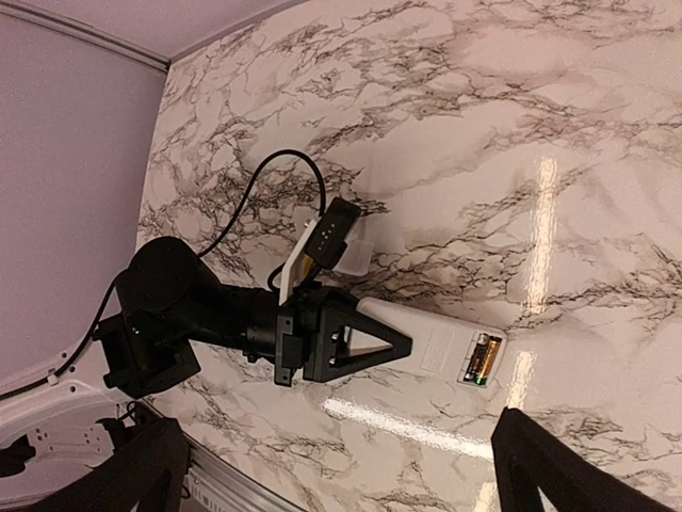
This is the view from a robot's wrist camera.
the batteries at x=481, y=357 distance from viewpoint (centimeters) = 28.0
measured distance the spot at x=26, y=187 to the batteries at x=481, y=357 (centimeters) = 78.5
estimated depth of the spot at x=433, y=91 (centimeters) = 34.5
